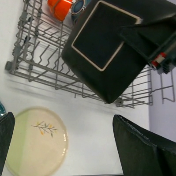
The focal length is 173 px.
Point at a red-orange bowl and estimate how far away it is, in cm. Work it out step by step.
Pixel: (60, 1)
Edge pixels: (47, 0), (71, 6)
Span in pixels = √((71 − 47)² + (6 − 0)²) = 25 px
Actual span ≈ 7.8 cm
Distance from the camera = focal length × actual span ÷ span in pixels = 173 × 7.8 ÷ 25 = 54.0 cm
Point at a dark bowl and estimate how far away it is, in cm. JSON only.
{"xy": [79, 5], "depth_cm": 57.6}
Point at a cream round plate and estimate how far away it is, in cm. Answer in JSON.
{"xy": [37, 142], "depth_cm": 50.8}
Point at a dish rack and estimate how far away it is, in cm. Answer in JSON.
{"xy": [39, 56], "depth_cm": 55.7}
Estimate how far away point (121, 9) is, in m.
0.288
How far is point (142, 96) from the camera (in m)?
0.890
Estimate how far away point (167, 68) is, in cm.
25.4
